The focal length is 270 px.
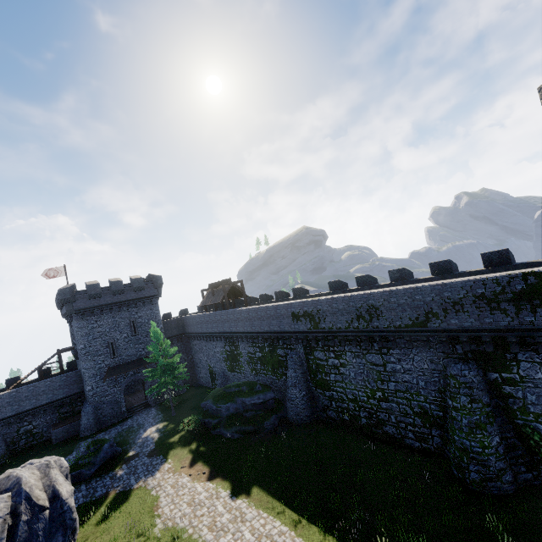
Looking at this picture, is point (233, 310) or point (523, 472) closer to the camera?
point (523, 472)

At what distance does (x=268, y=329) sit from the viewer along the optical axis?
2662 centimetres

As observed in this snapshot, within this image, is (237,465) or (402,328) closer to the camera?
(402,328)

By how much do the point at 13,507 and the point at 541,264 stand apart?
2681 cm

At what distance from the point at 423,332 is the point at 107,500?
23.6m

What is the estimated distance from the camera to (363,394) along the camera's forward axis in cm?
2002

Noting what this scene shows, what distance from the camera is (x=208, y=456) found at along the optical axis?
21203 mm

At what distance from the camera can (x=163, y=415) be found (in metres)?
31.1

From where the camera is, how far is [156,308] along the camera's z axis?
38375 mm

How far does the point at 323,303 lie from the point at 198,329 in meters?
23.3

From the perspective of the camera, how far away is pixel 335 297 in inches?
794

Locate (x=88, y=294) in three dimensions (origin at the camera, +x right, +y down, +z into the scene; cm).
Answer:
(-2208, 282, 3278)

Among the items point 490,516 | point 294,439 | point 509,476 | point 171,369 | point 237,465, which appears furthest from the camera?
point 171,369

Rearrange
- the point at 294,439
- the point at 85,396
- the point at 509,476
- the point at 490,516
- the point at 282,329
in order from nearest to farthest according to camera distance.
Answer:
the point at 490,516, the point at 509,476, the point at 294,439, the point at 282,329, the point at 85,396

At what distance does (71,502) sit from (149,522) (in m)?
6.32

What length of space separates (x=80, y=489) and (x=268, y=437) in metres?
14.3

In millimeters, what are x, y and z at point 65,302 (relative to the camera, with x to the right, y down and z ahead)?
(-24072, 3723, 31766)

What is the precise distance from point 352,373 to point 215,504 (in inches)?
477

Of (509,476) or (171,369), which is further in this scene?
(171,369)

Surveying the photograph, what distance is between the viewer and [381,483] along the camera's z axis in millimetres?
14977

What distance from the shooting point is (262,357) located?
2891cm

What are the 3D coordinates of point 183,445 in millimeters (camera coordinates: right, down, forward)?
(-7672, 15232, 23719)

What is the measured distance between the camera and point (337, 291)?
24.8 meters
